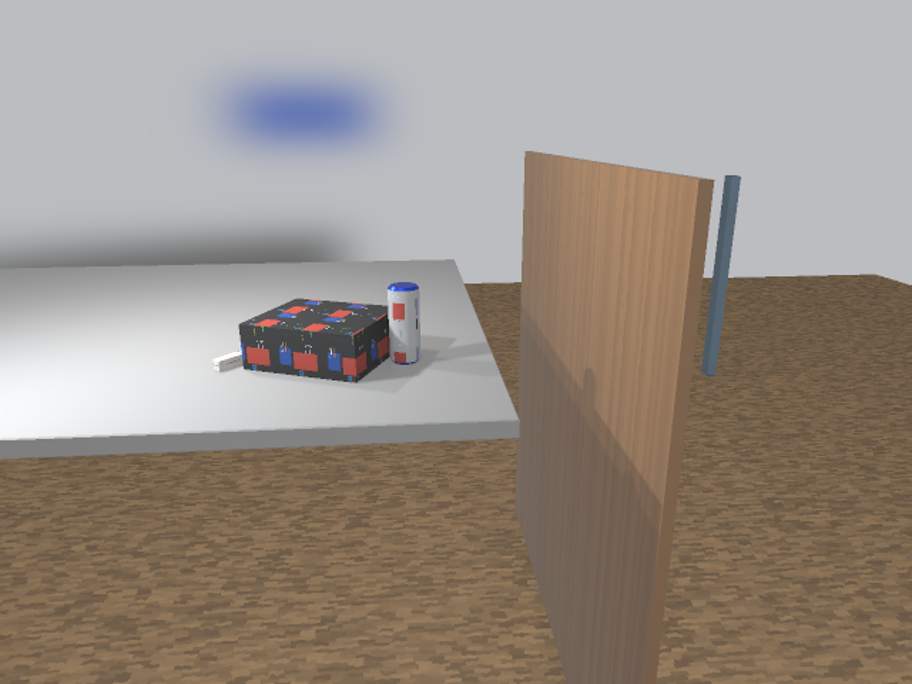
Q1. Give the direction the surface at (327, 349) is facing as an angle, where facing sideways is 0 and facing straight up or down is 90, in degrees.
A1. 0°.

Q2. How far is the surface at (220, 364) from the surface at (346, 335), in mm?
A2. 236 mm.

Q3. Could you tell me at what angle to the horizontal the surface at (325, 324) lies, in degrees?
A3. 0°.

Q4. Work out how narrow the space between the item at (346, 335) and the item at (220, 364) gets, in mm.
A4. 12 mm.

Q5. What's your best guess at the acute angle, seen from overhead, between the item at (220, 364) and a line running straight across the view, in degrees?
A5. 54°.

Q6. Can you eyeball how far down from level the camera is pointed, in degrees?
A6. 18°.

